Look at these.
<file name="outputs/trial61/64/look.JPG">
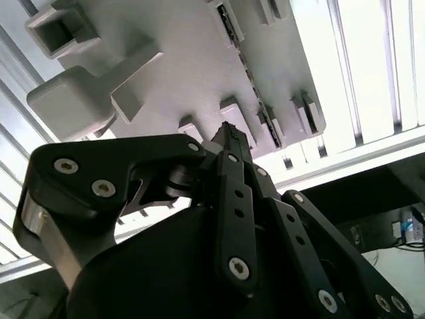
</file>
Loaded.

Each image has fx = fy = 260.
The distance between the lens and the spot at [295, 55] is 233 mm.
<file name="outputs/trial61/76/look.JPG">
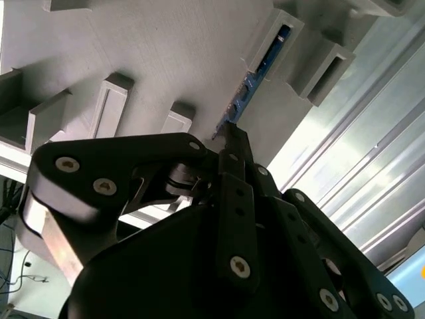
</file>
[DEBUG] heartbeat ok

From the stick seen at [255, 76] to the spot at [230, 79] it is 25 mm.
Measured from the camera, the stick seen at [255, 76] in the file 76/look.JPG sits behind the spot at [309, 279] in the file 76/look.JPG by 87 mm.
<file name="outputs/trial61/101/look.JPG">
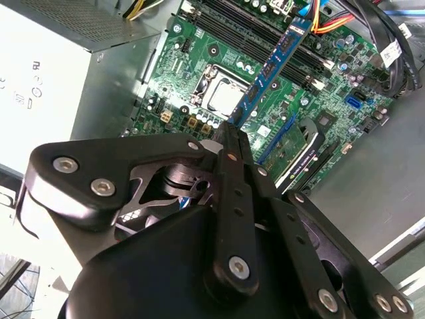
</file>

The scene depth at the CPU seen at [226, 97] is 294 mm.
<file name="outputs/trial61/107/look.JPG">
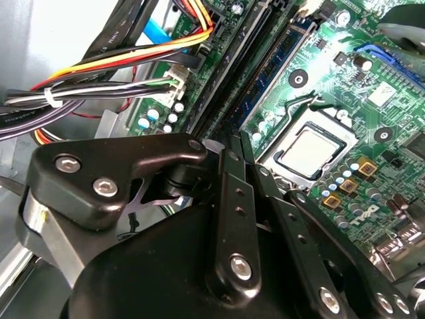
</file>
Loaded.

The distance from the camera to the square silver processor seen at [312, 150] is 184 mm.
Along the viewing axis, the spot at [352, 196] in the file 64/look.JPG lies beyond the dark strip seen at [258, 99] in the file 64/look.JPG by 798 mm.
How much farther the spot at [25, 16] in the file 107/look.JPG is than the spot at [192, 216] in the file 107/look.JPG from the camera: 86 mm.
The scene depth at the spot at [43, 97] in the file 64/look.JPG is 116 mm.
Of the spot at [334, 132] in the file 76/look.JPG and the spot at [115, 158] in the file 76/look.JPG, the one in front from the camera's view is the spot at [115, 158] in the file 76/look.JPG.
